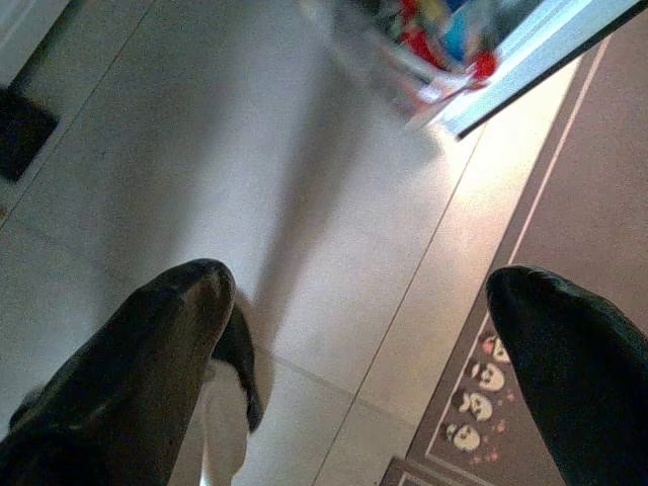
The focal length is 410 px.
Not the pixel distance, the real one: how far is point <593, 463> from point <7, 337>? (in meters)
0.705
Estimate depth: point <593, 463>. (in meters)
0.067
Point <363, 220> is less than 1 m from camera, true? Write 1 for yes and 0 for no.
1
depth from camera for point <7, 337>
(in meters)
0.569
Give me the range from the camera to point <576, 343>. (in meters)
0.070
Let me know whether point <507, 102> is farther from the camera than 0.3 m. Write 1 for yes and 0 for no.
1
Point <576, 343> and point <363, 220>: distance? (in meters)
0.585
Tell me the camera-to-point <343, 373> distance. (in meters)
0.629
